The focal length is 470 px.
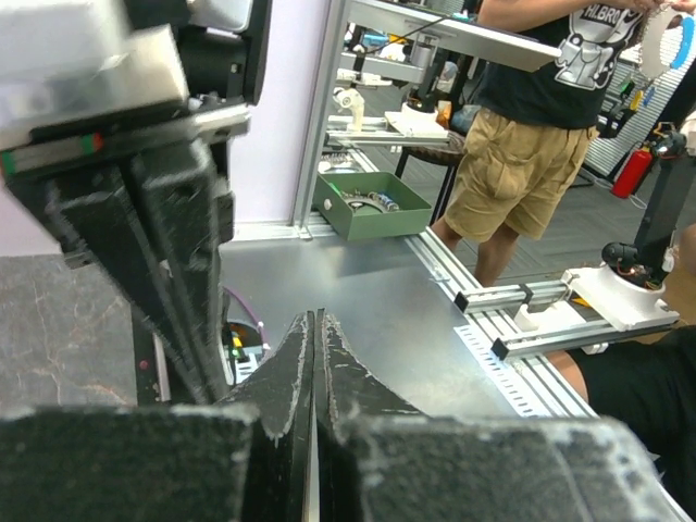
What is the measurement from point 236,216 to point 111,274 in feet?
2.460

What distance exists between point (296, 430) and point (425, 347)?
702 millimetres

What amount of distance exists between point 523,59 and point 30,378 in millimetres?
928

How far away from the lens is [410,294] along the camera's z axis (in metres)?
0.847

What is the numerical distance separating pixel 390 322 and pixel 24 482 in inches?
29.68

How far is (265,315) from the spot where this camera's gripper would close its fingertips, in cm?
58.9

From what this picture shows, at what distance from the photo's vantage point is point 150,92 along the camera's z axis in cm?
12.8

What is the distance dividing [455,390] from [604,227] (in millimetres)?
3042

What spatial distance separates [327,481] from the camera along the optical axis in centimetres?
5.2

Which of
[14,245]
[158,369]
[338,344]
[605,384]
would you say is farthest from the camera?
[605,384]

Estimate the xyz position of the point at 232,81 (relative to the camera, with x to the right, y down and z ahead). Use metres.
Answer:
(-0.045, -0.070, 0.180)

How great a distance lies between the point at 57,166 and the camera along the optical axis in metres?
0.134

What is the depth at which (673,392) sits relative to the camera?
0.862m

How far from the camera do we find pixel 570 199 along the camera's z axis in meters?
3.558

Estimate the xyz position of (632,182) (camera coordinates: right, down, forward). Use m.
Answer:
(2.216, -0.617, 3.782)

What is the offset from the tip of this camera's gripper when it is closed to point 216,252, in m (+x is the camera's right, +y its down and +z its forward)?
(-0.040, -0.022, 0.030)

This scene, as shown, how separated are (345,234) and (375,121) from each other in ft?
2.222

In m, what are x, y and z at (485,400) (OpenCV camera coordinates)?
(0.195, 0.200, 0.681)

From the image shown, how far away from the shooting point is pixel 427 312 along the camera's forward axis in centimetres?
81.5

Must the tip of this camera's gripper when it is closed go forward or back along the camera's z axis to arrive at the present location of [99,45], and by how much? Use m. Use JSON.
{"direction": "back", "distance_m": 0.057}

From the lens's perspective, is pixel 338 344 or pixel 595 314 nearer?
pixel 338 344

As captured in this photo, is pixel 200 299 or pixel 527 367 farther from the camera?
pixel 527 367

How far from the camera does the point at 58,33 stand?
8.7 cm

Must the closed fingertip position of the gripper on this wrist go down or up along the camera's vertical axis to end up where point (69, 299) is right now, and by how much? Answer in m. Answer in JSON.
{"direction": "down", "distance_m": 0.037}

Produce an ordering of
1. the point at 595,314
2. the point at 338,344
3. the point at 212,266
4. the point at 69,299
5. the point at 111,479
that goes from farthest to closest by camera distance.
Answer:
the point at 595,314 → the point at 69,299 → the point at 212,266 → the point at 338,344 → the point at 111,479

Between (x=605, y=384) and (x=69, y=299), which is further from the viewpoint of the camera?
(x=605, y=384)

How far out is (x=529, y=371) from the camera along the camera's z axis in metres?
0.750
